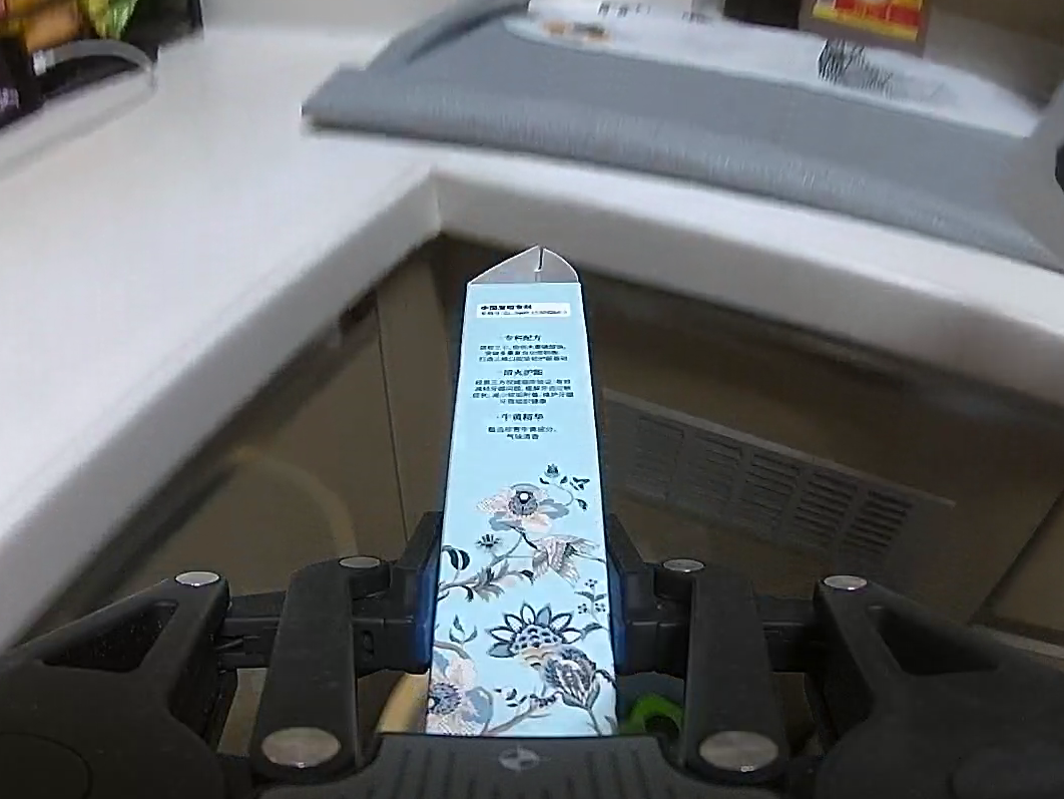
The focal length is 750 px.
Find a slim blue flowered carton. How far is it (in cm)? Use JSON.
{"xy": [521, 596], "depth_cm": 10.8}
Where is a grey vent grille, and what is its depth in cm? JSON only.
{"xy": [665, 456], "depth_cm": 45.0}
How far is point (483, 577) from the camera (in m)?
0.112
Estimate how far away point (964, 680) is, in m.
0.064
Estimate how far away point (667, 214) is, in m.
0.344
